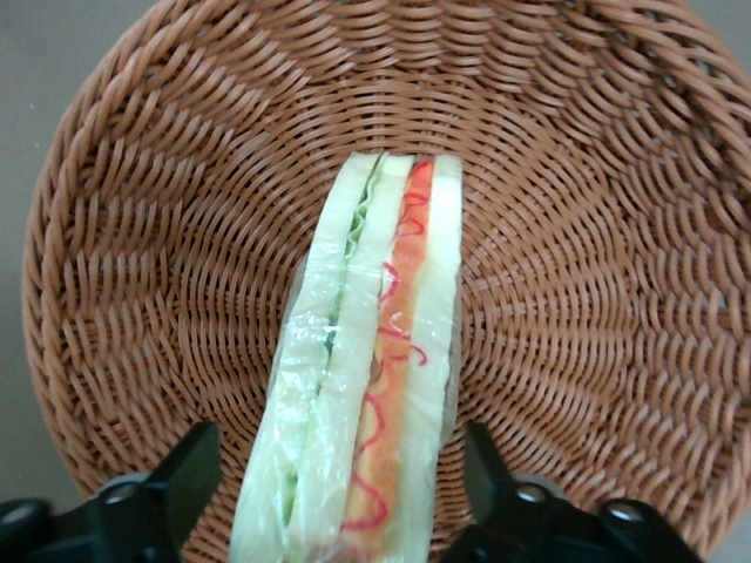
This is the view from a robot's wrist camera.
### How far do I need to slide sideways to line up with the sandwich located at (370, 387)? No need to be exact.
Right: 10 mm.

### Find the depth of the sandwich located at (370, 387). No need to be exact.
127 mm.

